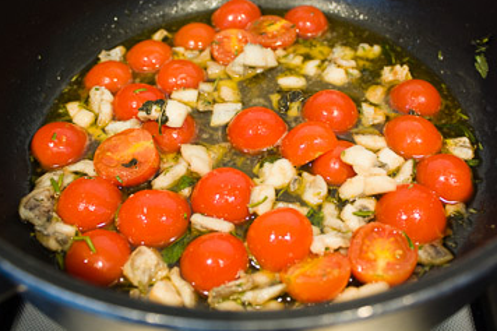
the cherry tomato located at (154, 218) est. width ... 3.0 cm
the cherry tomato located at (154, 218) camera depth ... 32.9 cm
